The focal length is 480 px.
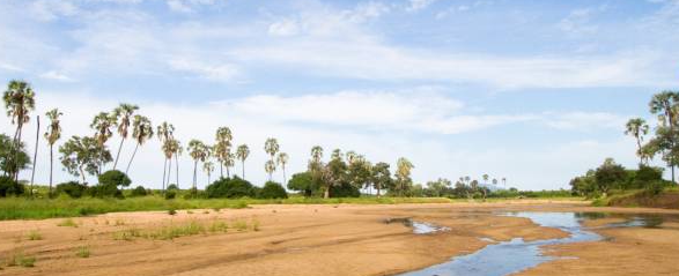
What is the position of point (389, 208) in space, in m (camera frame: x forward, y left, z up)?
(66.00, -6.39, -9.45)

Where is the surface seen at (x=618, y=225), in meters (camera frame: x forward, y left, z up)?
(31.23, -16.92, -5.34)

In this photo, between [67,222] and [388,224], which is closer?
[67,222]

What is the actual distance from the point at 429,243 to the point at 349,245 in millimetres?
3871

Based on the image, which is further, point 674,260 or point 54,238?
point 54,238

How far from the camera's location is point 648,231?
25120mm

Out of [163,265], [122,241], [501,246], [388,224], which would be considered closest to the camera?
[163,265]

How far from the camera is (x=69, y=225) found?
74.1ft

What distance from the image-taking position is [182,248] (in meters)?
15.8

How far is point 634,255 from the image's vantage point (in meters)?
15.5

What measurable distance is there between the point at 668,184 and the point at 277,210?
182 feet

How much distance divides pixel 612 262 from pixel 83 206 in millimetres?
34866

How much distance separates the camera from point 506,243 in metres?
21.8

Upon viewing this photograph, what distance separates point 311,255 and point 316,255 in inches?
5.8

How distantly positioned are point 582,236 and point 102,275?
21.9 meters

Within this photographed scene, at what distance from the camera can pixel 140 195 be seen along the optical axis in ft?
228

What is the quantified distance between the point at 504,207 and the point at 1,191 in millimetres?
68791

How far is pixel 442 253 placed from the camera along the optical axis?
17612 mm

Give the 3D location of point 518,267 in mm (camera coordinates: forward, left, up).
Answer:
(14212, -4993, -3645)

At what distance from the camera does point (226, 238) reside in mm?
19423

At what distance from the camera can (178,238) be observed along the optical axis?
19.0 m

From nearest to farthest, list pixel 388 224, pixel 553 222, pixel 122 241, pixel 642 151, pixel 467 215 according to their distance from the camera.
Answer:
1. pixel 122 241
2. pixel 388 224
3. pixel 553 222
4. pixel 467 215
5. pixel 642 151
